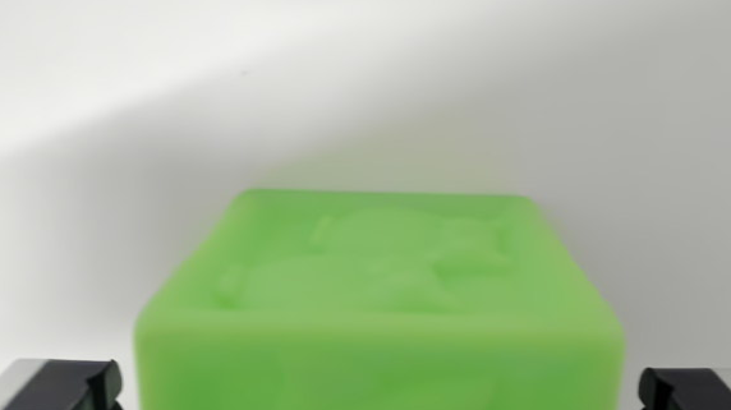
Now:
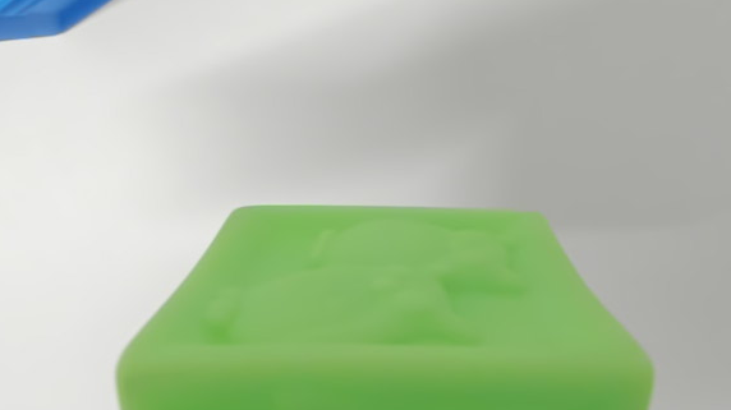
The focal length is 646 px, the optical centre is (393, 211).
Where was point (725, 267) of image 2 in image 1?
out of view
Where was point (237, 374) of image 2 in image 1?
moved
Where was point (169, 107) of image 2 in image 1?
[28, 138]
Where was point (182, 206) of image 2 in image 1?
[58, 290]
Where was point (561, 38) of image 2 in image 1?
[665, 26]
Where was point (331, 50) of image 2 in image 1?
[288, 45]
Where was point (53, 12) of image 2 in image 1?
out of view
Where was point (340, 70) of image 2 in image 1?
[303, 79]
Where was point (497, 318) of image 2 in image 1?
moved
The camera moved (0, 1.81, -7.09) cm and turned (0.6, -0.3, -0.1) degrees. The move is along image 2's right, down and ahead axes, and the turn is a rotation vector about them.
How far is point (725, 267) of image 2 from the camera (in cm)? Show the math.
In image 1: out of view, so can't triangulate
Estimated depth ≈ 20.2 cm
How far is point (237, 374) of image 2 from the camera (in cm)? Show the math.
In image 1: it moved, so can't triangulate
Estimated depth ≈ 7.0 cm
